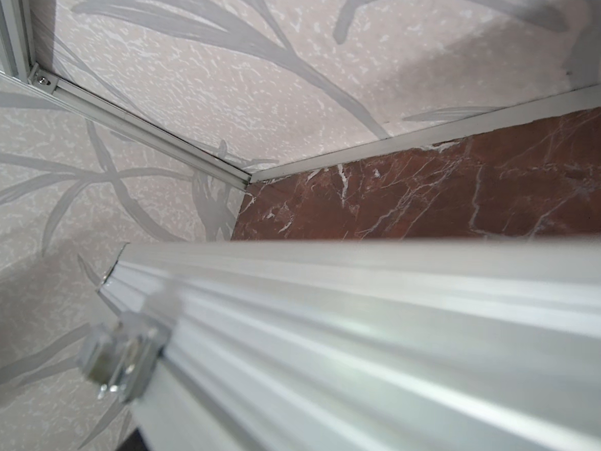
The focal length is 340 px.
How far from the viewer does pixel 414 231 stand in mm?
326

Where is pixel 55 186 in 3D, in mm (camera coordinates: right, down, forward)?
(-404, -62, 580)

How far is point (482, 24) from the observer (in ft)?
0.801

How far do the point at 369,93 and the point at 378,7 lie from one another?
0.103 meters

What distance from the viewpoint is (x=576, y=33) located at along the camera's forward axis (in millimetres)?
226

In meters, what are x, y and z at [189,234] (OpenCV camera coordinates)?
(-0.223, 0.015, 0.703)

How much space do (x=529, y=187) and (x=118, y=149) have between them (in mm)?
633

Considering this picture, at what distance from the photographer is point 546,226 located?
0.236 metres

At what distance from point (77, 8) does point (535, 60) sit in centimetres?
45.8

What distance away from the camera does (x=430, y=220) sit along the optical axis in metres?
0.315

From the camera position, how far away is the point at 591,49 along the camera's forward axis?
0.232m

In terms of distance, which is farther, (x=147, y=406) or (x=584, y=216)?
(x=584, y=216)

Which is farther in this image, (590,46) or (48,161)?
(48,161)

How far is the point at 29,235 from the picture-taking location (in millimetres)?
563

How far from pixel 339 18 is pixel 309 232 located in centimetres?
25.0

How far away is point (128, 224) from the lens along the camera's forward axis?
2.103 ft

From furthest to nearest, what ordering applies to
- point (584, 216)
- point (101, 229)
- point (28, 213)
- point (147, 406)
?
point (101, 229), point (28, 213), point (584, 216), point (147, 406)

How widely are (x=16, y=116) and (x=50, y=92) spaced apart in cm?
6.5

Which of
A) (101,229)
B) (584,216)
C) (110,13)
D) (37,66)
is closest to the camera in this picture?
(584,216)

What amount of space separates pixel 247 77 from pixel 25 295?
0.484 m

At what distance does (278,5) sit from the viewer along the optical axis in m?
0.289

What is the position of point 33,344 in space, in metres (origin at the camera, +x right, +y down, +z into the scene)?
(-0.426, 0.176, 0.571)

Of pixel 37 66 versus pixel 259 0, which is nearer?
pixel 259 0
